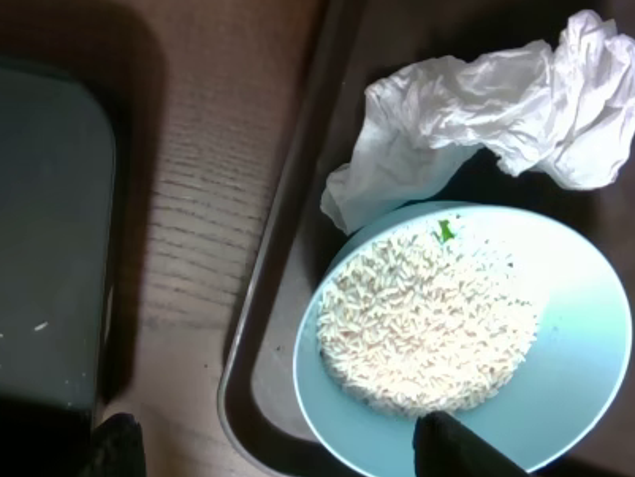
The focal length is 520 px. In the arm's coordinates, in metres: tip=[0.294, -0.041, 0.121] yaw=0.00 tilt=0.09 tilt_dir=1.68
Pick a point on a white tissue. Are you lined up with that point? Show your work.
White tissue: at (543, 105)
Going straight down, the gripper lands at: (276, 231)
Gap right in the picture ≈ 0.084 m
Gap up in the picture ≈ 0.053 m
Picture right, in the arm's axes = (cos(yaw), sin(yaw)) = (cos(0.00), sin(0.00)) = (1.000, 0.000)
Picture up, in the arm's axes = (-sin(yaw), cos(yaw)) = (0.000, 1.000)
Move = gap right × picture right + gap up × picture up = 0.084 × (1.000, 0.000) + 0.053 × (0.000, 1.000) = (0.084, 0.053) m
Target = tip + move = (0.294, -0.041) + (0.084, 0.053) = (0.378, 0.012) m
Length of the move = √(0.084² + 0.053²) = 0.099 m
Lined up (within 0.02 m)? 0.099 ≥ 0.02, so no
